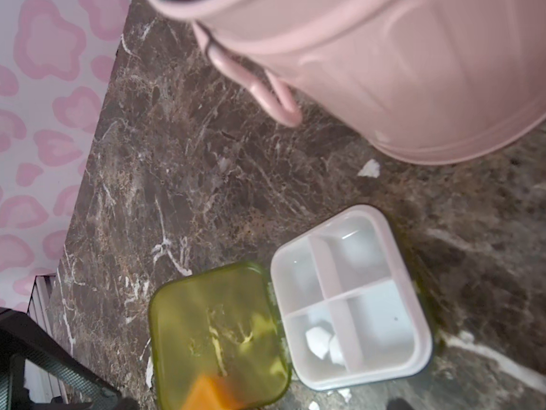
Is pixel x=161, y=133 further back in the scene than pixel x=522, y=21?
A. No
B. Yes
B
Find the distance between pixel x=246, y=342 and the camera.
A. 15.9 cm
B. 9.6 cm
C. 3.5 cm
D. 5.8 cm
A
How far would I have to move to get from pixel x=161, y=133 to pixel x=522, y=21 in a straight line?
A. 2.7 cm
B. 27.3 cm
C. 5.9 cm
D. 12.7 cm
B
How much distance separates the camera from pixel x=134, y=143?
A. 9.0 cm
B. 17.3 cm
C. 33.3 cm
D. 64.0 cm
C
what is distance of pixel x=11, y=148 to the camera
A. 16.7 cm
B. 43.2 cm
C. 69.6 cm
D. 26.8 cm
B
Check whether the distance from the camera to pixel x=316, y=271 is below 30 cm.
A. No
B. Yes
B
